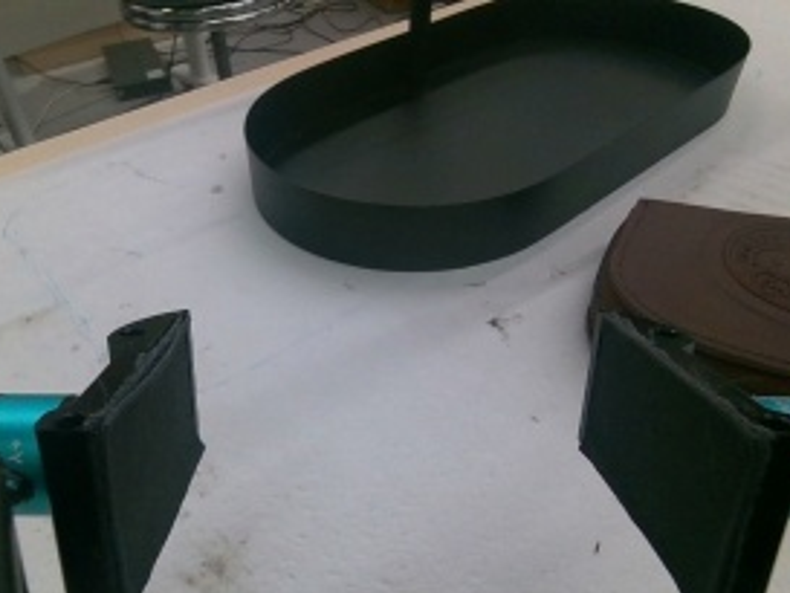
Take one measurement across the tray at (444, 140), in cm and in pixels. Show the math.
Physical size ≈ 21.9 cm
Edges: (247, 134), (695, 134)
Apparent size = 695 − 247 = 448 px
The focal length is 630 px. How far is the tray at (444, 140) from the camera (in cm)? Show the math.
Distance from the camera = focal length × physical size / apparent size = 630 × 21.9 / 448 = 30.8 cm
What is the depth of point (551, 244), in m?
0.258
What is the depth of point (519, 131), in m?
0.329
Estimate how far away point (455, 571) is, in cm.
16.1
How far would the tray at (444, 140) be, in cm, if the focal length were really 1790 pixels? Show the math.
Distance from the camera = focal length × physical size / apparent size = 1790 × 21.9 / 448 = 87.5 cm
